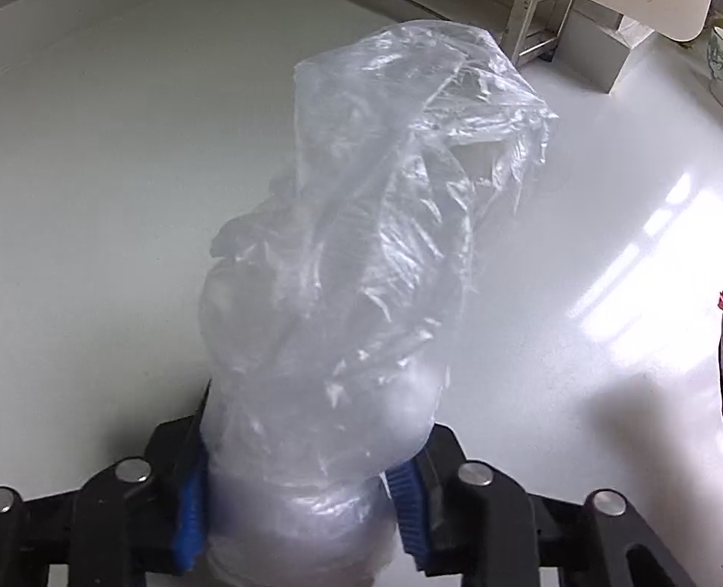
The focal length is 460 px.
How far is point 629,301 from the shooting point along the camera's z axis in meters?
0.17

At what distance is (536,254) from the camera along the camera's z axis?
0.17 metres

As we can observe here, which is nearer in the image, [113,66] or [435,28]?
[435,28]

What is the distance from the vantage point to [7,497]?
5.9cm

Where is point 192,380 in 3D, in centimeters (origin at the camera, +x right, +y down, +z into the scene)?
(-4.9, 2.6, 12.8)

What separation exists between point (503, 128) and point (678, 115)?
30.8 cm

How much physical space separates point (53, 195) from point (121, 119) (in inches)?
2.06

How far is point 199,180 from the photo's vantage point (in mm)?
168

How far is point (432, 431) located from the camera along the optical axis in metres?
0.10

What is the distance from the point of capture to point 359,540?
0.277 feet

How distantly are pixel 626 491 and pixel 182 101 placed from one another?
24.5 centimetres

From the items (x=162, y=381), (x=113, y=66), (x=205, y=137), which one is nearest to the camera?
(x=162, y=381)

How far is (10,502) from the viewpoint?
0.06 meters

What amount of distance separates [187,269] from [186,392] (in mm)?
44

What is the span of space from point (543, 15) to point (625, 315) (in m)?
0.21

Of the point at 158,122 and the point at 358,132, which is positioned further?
the point at 158,122

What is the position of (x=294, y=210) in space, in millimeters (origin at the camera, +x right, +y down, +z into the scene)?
(-12, -14, 79)

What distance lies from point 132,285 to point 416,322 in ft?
0.34

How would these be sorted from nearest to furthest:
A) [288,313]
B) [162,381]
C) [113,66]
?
[288,313], [162,381], [113,66]

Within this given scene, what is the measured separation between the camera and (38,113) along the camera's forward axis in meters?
0.18

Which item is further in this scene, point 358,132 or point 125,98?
point 125,98

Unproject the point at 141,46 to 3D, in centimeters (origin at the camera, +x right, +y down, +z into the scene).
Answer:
(-12.5, -14.4, 21.7)

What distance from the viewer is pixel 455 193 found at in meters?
0.08
